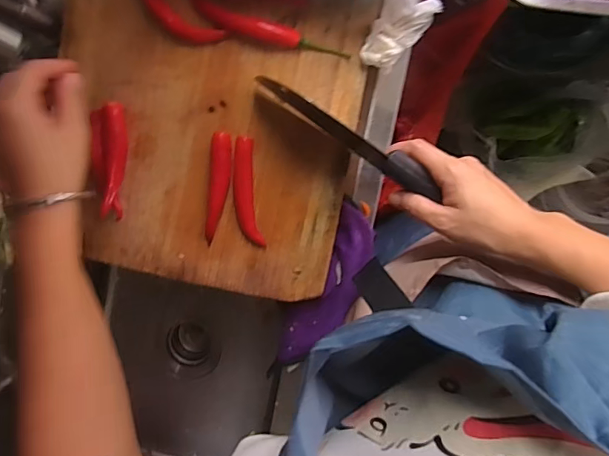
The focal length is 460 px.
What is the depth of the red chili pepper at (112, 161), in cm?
48.0
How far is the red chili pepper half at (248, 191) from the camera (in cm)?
47.4
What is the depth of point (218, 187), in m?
0.467
